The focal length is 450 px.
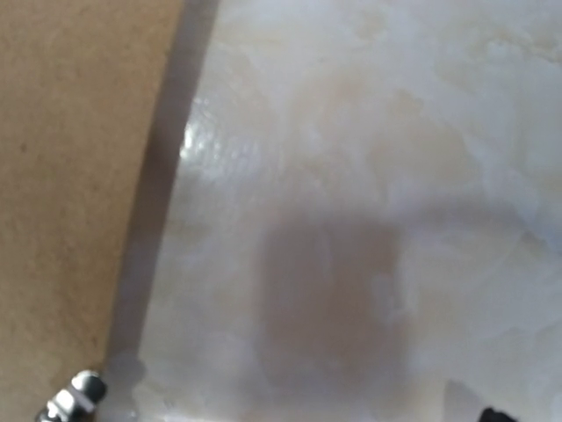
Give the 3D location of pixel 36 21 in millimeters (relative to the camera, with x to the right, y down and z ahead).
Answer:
(-56, -44, 93)

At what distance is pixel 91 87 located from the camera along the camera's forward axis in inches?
3.78

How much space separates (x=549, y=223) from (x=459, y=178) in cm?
3.4

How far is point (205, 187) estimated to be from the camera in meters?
0.118

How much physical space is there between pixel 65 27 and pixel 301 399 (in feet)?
0.372

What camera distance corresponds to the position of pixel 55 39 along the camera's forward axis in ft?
0.307

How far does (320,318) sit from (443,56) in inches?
3.24

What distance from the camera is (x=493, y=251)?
122 mm

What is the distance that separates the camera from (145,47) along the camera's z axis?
0.323ft

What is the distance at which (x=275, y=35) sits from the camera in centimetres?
11.9

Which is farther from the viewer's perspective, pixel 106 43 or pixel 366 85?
pixel 366 85

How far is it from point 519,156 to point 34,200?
13.1cm

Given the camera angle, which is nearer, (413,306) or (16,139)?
(16,139)

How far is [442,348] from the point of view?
12.2 cm

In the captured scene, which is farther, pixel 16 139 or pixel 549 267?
pixel 549 267

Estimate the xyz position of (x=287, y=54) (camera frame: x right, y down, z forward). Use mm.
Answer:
(3, -43, 119)

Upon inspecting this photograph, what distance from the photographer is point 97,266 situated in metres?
0.099

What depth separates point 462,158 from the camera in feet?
0.400

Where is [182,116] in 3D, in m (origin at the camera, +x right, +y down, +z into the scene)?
(-0.025, -0.025, 0.117)

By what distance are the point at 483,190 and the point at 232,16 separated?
0.087m

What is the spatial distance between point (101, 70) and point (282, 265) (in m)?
0.066
